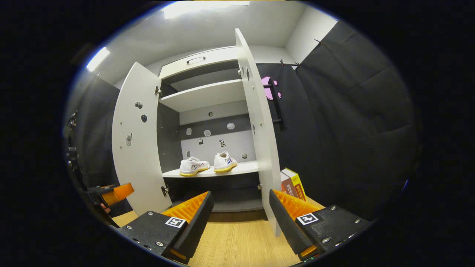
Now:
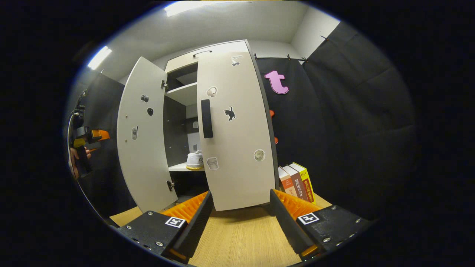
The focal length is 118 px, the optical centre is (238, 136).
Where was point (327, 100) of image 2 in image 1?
[319, 105]
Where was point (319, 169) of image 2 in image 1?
[311, 174]
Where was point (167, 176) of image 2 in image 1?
[161, 182]
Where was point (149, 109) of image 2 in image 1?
[143, 116]
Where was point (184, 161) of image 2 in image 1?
[178, 167]
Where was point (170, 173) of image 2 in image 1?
[164, 179]
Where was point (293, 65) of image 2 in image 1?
[286, 70]
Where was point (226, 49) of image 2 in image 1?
[219, 56]
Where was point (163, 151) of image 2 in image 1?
[156, 158]
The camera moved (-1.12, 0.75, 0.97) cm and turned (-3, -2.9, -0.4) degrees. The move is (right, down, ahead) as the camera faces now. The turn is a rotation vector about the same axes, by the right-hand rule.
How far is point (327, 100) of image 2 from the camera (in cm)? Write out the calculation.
Match in image 1: (319, 105)
Lens distortion: too large to triangulate
Depth: about 76.6 cm
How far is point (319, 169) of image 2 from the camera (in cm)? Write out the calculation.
Match in image 1: (311, 174)
Lens distortion: too large to triangulate
Depth: about 79.3 cm
